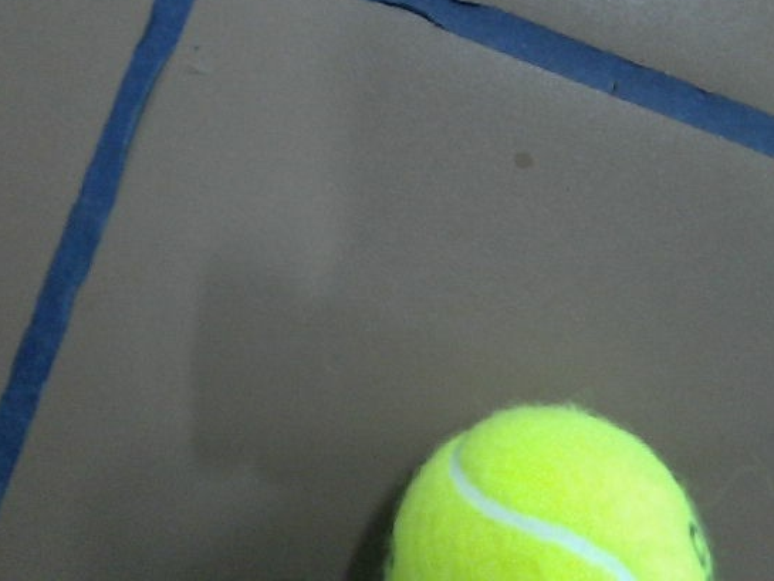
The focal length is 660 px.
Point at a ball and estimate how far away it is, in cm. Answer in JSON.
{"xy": [541, 495], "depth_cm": 12.0}
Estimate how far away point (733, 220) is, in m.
0.17
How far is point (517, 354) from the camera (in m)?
0.17
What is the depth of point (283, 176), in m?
0.17
